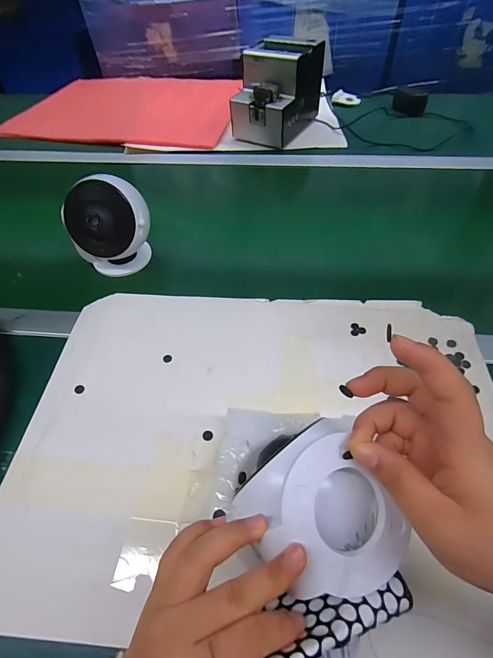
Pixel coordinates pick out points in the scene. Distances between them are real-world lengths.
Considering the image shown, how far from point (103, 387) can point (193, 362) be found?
0.104 metres

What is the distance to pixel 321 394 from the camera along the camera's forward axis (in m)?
0.361

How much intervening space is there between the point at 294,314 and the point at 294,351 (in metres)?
0.050

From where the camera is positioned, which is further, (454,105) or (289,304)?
(454,105)

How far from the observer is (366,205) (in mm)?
1161

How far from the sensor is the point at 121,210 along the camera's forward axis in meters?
0.437

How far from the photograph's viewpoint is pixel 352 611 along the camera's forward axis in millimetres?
188

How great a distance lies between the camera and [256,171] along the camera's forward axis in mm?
1151

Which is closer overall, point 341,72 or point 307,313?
point 307,313

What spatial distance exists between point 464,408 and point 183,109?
1010mm

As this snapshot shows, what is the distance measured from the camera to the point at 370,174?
1.110 m

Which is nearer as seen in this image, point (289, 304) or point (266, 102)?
point (289, 304)

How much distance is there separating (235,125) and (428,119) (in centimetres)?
44.4

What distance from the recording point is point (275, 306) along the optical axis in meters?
0.435

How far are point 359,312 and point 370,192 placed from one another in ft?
2.890

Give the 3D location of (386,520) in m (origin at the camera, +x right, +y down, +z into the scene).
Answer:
(0.085, 0.116, 0.204)

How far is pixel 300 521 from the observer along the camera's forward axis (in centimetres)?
18.9

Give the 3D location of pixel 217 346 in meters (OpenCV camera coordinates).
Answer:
(-0.034, 0.021, 0.404)

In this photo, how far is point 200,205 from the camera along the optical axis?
116.2 centimetres

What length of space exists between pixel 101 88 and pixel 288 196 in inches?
24.64

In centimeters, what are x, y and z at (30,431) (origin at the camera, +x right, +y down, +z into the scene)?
(-22.7, 10.7, 35.5)

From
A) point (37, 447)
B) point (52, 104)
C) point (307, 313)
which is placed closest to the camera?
point (37, 447)

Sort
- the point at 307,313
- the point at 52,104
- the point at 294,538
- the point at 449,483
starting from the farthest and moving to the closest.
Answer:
the point at 52,104 > the point at 307,313 > the point at 294,538 > the point at 449,483
